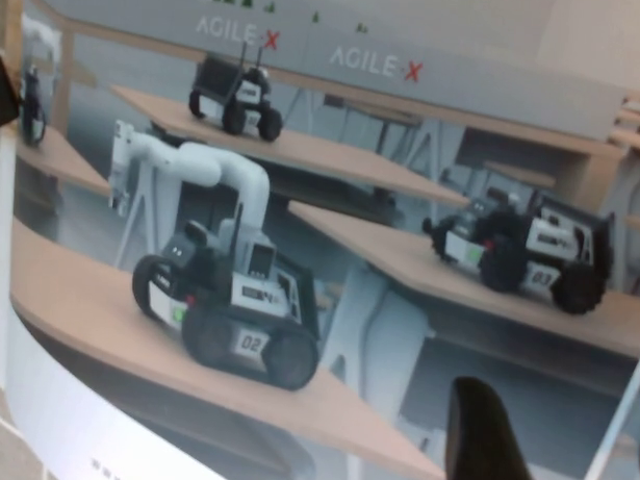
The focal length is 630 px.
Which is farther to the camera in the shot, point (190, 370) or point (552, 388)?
point (190, 370)

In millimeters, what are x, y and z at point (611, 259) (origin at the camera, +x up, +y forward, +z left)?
(-4, 124, -57)

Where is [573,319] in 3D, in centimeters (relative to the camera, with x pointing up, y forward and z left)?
(-1.6, 12.9, -5.2)

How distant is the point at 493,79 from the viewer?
132 mm

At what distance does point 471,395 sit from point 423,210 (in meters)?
0.050

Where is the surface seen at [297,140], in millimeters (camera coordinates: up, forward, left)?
(25, 156, 6)

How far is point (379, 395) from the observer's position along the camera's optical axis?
6.06 inches

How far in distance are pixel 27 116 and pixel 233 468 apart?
12.6 centimetres

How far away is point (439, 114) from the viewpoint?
0.139 m

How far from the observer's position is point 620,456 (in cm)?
12.8

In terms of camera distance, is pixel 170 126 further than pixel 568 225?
Yes

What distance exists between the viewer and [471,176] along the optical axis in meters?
0.137

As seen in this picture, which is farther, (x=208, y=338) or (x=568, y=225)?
(x=208, y=338)

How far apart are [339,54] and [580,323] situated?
7.9cm

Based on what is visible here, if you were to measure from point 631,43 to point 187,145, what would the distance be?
107mm

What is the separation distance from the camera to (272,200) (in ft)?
0.529

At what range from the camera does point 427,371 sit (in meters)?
0.147

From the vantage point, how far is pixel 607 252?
12.5 centimetres

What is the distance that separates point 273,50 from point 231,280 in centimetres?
6.0

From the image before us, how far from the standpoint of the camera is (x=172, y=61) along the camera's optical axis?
169 millimetres

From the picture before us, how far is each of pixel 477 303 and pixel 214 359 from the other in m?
0.075
